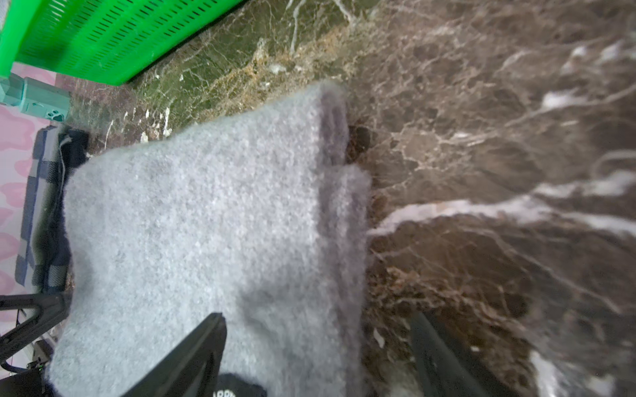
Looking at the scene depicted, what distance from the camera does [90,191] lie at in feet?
0.615

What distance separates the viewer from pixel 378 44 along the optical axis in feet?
0.406

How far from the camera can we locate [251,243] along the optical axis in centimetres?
10.0

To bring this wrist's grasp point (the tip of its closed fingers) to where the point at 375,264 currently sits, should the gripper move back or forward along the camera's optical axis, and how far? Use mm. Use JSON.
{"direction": "forward", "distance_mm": 20}

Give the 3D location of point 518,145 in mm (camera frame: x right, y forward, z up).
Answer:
(83, 90, 21)

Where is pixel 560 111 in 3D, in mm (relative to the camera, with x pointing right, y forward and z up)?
(94, 85, 31)

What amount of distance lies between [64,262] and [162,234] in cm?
38.5

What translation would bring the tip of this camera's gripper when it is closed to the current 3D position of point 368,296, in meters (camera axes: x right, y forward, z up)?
(0.027, 0.021, 0.003)

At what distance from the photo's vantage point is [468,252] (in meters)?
0.096

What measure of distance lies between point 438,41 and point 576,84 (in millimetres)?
56

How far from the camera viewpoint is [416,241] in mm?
106

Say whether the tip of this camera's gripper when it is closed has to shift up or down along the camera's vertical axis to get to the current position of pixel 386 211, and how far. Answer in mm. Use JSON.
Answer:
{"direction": "up", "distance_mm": 45}

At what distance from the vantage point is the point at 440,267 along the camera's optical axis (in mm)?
101

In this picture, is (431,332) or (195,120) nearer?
(431,332)

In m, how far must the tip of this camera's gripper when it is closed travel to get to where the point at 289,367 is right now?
0.021

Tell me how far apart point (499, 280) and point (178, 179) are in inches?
6.33

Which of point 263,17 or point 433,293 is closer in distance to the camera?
point 433,293

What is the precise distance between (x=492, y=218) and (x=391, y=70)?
84 mm

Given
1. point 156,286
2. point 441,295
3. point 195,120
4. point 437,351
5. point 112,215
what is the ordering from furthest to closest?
point 195,120, point 112,215, point 156,286, point 441,295, point 437,351

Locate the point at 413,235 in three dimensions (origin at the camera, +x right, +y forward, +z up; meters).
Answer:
(0.047, 0.107, -0.016)

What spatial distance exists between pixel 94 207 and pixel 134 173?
0.245 feet

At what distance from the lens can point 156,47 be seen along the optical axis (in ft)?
0.727

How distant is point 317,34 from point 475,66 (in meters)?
0.095

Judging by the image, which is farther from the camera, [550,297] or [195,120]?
[195,120]

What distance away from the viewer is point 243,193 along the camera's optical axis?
0.335 ft

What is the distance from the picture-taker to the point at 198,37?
0.217m

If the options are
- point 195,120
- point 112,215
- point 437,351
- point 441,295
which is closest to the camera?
point 437,351
